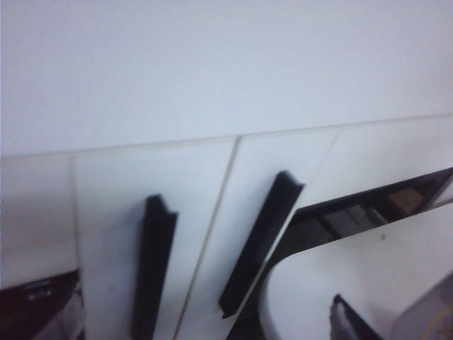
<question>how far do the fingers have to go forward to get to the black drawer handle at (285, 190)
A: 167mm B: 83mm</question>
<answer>B</answer>
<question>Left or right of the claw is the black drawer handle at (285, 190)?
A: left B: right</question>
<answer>B</answer>
